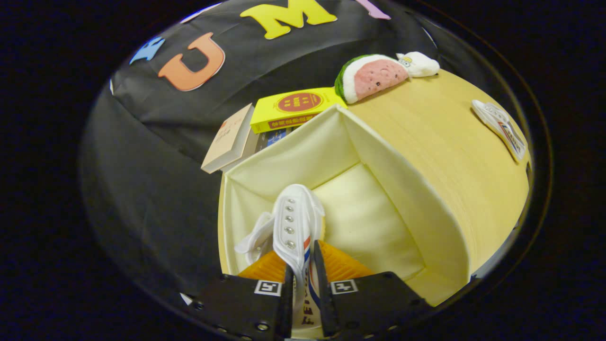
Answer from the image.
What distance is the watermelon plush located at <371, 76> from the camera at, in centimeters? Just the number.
31.7
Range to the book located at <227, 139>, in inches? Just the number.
15.6
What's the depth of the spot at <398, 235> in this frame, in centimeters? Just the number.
19.1
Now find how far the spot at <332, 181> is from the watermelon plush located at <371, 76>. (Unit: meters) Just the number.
0.359
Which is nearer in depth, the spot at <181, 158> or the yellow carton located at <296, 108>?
yellow carton located at <296, 108>
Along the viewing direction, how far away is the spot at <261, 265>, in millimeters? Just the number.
90
